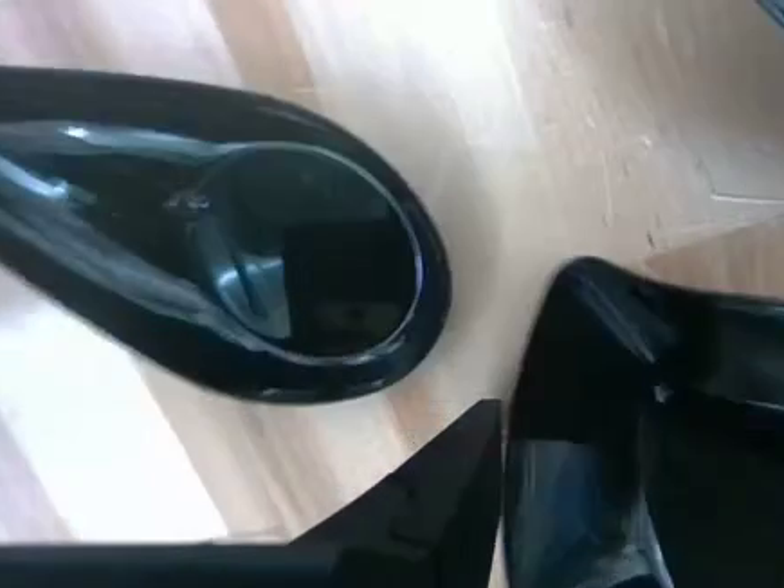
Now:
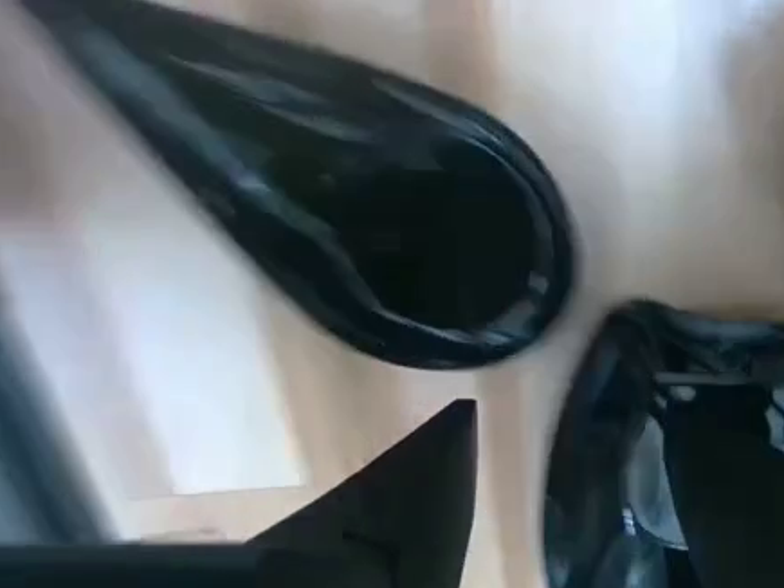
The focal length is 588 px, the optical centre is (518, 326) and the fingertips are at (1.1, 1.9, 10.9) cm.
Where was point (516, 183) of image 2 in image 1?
[352, 172]
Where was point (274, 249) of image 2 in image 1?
[116, 310]
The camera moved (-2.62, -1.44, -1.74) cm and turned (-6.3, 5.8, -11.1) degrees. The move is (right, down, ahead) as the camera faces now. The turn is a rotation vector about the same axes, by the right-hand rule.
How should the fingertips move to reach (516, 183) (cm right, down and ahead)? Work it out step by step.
In image 1: (352, 172)
Lens distortion: small
Corrected for the turn = (352, 172) rotated by (6.3, -5.8, 11.1) degrees = (320, 57)
Parallax in x = 320 − 516 = -196 px
Pixels from centre = 320 − 518 = -198 px
Depth = (focal length × move right − pixels from centre × move ahead) / parallax = (588 × (-2.62) − (-198) × (-1.74)) / (-196) = (-1540.56 − 344.52) / (-196) = -1885.08 / (-196) = 9.6 cm
Right of the camera = (x − centre x) × depth / focal length = (516 − 518) × 9.6 / 588 = 0.0 cm
Down from the camera = (y − centre y) × depth / focal length = (183 − 326) × 9.6 / 588 = -2.3 cm
From the fingertips = (right, down, depth) − fingertips = (0.0, -2.3, 9.6) − (1.1, 1.9, 10.9) = (-1.1, -4.2, -1.3) cm
If I closed now, would that point be between the fingertips? no
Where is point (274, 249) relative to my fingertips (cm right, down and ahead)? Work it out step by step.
In image 1: (116, 310)
Lens distortion: small
Corrected for the turn = (116, 310) rotated by (6.3, -5.8, 11.1) degrees = (33, 150)
Parallax in x = 33 − 274 = -241 px
Pixels from centre = 33 − 518 = -485 px
Depth = (focal length × move right − pixels from centre × move ahead) / parallax = (588 × (-2.62) − (-485) × (-1.74)) / (-241) = (-1540.56 − 843.9) / (-241) = -2384.46 / (-241) = 9.9 cm
Right of the camera = (x − centre x) × depth / focal length = (274 − 518) × 9.9 / 588 = -4.1 cm
Down from the camera = (y − centre y) × depth / focal length = (249 − 326) × 9.9 / 588 = -1.3 cm
From the fingertips = (right, down, depth) − fingertips = (-4.1, -1.3, 9.9) − (1.1, 1.9, 10.9) = (-5.2, -3.2, -1.0) cm
If I closed now, would that point be between the fingertips? no
